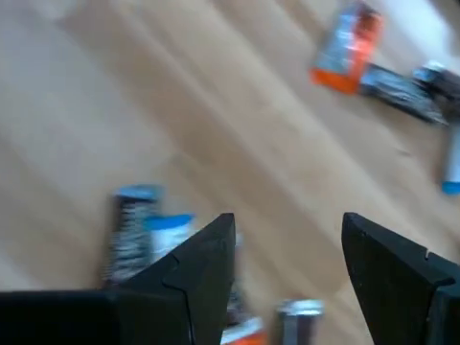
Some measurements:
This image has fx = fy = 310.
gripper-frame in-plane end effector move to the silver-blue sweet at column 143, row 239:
Left by 9.2 centimetres / down by 5.9 centimetres
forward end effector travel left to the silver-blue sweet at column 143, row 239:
8.3 centimetres
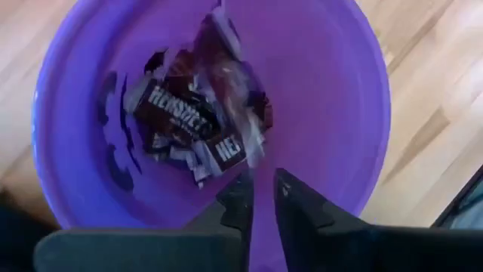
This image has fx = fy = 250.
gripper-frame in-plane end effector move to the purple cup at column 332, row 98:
Right by 3.8 centimetres / up by 3.0 centimetres
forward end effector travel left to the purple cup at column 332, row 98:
3.5 centimetres
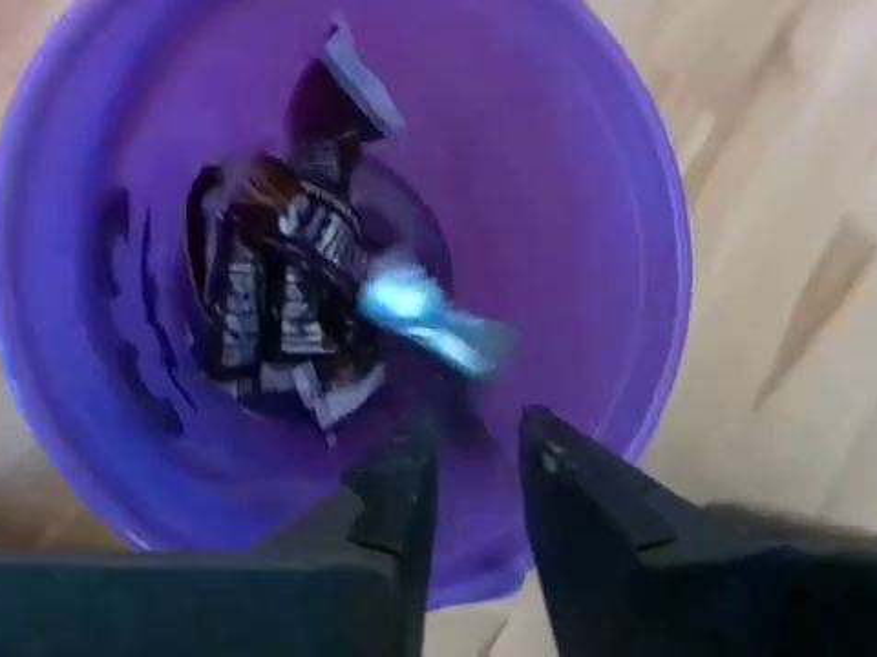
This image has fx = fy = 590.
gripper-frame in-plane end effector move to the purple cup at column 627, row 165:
Right by 3.8 centimetres / up by 4.5 centimetres
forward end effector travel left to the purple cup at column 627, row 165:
5.3 centimetres
